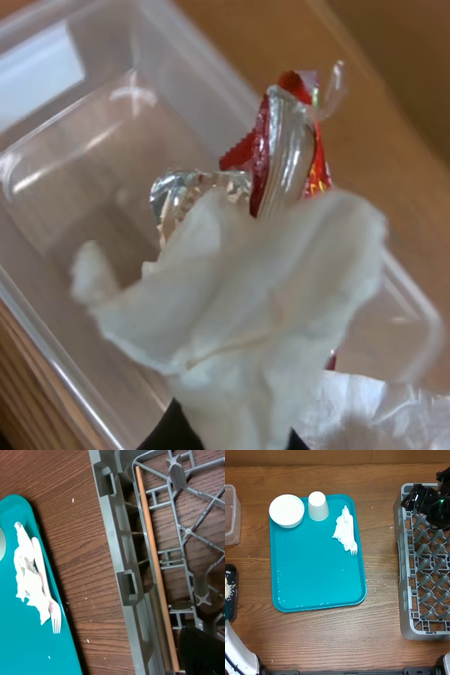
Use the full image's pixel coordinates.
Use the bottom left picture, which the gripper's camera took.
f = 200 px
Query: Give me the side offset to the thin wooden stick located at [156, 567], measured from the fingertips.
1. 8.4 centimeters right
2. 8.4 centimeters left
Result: 1
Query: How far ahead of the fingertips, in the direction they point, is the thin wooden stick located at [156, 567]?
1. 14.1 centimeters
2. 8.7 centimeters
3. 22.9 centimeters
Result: 1
